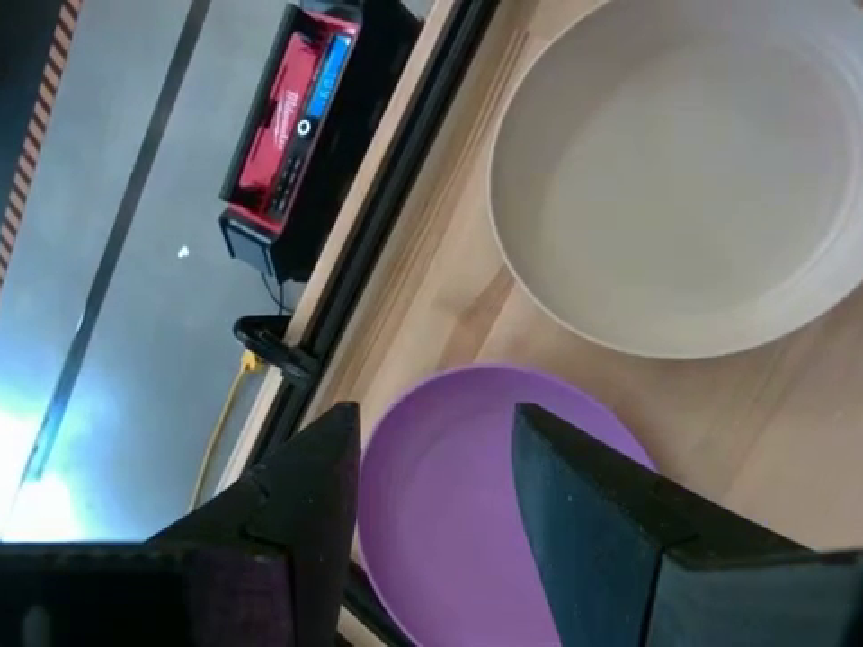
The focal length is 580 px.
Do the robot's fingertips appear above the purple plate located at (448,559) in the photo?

Yes.

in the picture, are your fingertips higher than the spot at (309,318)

No.

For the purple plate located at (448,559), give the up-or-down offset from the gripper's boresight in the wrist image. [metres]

Down: 0.218 meters.

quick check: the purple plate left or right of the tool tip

Right.

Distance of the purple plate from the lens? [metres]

Approximately 0.381 meters.

